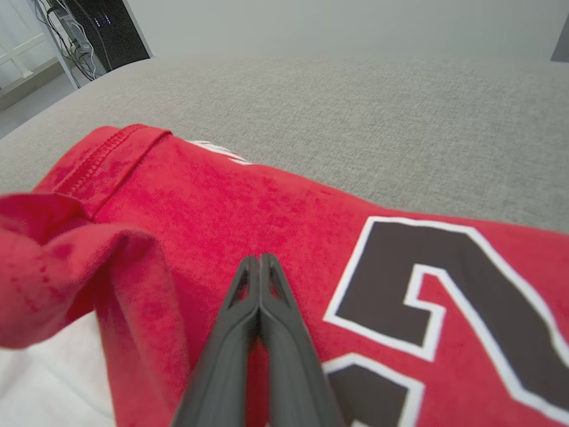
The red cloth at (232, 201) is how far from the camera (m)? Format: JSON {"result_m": 0.12}
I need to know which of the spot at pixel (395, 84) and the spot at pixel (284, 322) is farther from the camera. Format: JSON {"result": "spot at pixel (395, 84)"}
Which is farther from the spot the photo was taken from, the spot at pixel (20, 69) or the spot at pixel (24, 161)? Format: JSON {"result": "spot at pixel (20, 69)"}
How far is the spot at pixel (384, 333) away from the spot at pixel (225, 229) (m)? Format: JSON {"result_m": 0.07}
